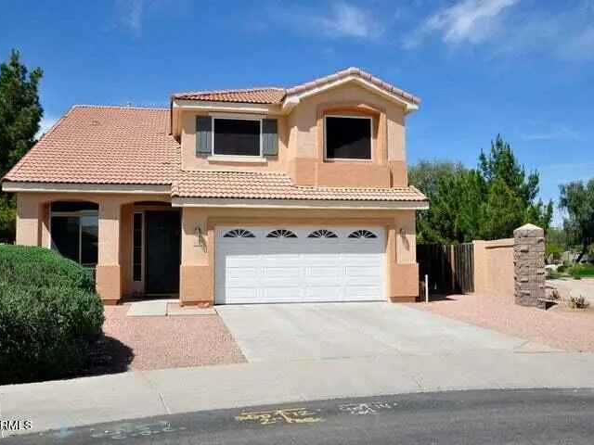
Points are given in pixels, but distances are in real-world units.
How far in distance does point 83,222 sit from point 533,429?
1477 cm

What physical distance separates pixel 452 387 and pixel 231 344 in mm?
4427

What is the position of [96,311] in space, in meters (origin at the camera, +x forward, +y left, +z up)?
(9.95, 3.19, -1.41)

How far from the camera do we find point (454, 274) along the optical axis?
21297 millimetres

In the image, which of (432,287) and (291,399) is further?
(432,287)

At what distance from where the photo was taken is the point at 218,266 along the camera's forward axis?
55.7ft

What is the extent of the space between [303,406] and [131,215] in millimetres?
13096

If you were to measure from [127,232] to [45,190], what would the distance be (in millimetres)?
3128

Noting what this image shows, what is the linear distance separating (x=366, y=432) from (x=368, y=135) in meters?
13.3

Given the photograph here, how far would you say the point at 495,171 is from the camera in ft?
88.4

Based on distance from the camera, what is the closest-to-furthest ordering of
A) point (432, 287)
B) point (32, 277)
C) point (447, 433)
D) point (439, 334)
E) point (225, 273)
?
point (447, 433) → point (32, 277) → point (439, 334) → point (225, 273) → point (432, 287)

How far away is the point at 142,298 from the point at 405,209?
8.08m

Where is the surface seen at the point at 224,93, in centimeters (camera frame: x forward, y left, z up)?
(1907, 221, 393)

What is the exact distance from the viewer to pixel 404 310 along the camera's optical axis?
16.4 meters

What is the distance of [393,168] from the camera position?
18.7 metres

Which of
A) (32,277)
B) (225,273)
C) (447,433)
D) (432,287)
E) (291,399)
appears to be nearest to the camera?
(447,433)

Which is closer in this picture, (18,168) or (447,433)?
(447,433)

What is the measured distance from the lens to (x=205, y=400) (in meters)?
7.82

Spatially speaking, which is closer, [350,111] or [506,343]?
[506,343]

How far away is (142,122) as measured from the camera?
76.5 ft

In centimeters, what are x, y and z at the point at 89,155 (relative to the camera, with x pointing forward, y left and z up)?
(1896, 627, 203)

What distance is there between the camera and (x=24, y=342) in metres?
8.47

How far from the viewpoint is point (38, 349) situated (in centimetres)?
855
